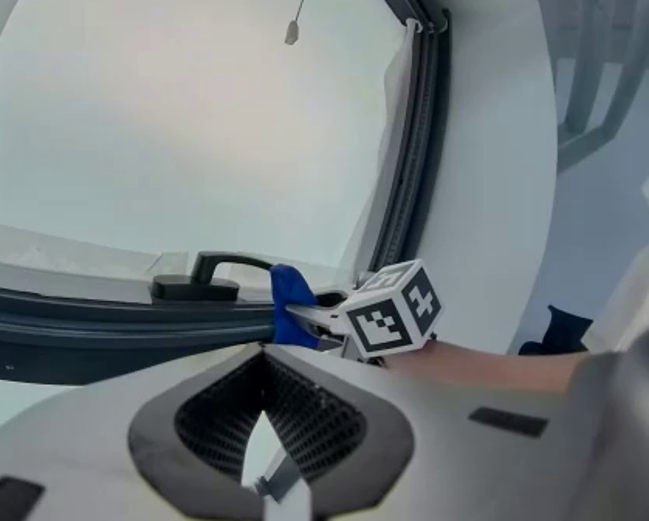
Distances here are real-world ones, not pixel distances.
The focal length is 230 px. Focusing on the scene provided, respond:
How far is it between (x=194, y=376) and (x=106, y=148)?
249mm

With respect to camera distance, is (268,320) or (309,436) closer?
(309,436)

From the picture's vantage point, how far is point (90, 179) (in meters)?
0.153

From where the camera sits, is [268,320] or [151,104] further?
[268,320]

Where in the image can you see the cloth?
(290, 293)

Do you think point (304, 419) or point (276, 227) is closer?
point (304, 419)

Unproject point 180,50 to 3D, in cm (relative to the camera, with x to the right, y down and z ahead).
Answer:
(-14.9, -24.0, 16.7)

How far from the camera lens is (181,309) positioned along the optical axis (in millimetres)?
233

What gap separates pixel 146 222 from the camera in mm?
215

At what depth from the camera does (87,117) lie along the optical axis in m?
0.128

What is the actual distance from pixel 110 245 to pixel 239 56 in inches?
11.45

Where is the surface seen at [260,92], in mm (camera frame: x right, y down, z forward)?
(-75, -229, 261)

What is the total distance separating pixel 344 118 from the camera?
39.3cm

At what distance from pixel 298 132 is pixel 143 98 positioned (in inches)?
8.91

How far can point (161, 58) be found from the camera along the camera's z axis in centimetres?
15.7

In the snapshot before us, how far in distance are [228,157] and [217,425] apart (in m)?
0.285

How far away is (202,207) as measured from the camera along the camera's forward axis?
0.261 m

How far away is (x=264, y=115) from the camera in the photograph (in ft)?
0.910
